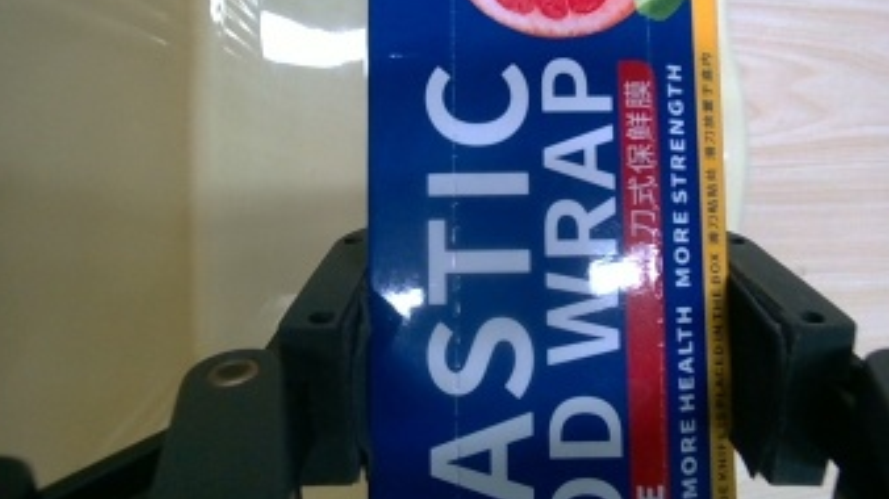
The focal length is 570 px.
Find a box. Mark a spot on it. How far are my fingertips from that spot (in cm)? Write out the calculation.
Where the fingertips would meet: at (530, 269), depth ≈ 11.4 cm
Box: at (548, 382), depth ≈ 8.0 cm
Forward = object depth - fingertip depth = 8.0 - 11.4 = -3.4 cm
Right of the fingertips ≈ 0.0 cm
Down from the fingertips ≈ 1.4 cm
Straight-line distance = √(forward² + right² + down²) = √((-3.4)² + 0.0² + 1.4²) = 3.7 cm
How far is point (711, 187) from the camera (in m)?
0.08
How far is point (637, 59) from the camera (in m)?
0.08
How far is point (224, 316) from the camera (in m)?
0.25
